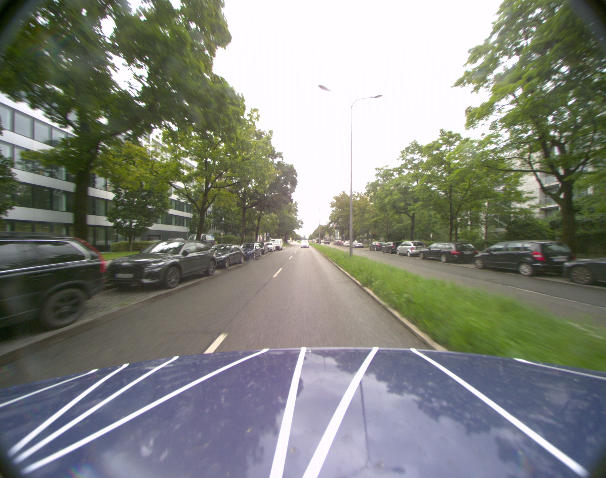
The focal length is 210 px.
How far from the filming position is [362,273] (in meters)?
7.65

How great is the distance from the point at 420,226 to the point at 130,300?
153ft

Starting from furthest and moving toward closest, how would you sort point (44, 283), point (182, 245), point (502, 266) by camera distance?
1. point (502, 266)
2. point (182, 245)
3. point (44, 283)

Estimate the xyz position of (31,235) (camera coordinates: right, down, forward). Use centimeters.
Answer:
(-2764, -61, 2154)

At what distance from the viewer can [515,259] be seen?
32.6ft

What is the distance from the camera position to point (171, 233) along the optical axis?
42381 millimetres

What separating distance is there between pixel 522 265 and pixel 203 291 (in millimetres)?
13710

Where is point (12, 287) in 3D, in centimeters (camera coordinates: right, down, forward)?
(-448, 70, 326)

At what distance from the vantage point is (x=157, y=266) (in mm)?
6620

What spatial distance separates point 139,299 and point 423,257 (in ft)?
61.8

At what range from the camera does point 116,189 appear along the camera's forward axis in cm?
2513

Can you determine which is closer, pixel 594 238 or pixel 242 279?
pixel 242 279

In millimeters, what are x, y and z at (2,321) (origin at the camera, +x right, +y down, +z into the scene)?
(-4539, 1205, 3203)

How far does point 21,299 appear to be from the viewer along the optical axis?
3.37 metres

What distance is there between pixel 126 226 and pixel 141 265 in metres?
23.7

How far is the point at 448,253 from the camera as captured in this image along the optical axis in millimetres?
14483

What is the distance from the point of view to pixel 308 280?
8.74 metres

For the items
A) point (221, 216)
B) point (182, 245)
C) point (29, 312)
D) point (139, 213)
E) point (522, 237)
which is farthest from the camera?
point (221, 216)

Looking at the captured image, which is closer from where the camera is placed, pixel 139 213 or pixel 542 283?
pixel 542 283

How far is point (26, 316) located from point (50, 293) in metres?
0.40

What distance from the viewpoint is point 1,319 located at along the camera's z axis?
3.18 meters

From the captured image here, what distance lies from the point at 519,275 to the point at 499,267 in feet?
2.55
